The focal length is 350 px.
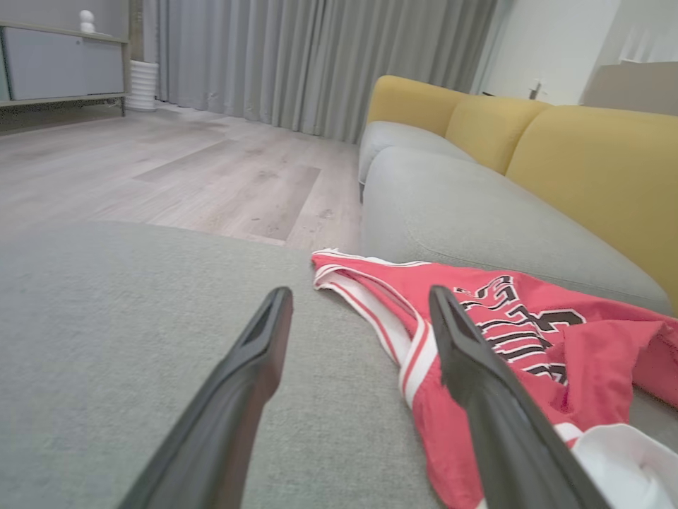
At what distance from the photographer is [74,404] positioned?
6.92 inches

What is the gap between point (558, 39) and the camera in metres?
1.859

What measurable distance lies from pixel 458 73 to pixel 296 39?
1520 mm

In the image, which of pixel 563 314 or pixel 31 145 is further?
pixel 31 145

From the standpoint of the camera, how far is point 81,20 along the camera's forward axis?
88.30 inches

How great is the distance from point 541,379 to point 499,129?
68.06 inches

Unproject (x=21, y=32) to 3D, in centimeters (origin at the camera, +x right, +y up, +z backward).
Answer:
(-145.2, 101.8, -159.6)

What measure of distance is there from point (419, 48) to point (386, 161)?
253.0 centimetres

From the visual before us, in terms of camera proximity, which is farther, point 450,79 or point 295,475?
point 450,79

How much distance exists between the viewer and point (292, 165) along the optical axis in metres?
2.263

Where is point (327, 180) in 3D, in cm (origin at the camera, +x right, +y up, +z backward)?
(-6.8, 43.8, -208.3)

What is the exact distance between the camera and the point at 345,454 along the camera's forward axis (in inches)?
6.81

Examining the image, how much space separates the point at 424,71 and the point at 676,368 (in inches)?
139.93

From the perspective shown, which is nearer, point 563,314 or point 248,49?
point 563,314

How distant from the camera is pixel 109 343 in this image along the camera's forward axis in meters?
0.217

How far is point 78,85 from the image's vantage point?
2036mm

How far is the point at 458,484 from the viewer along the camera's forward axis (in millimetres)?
157
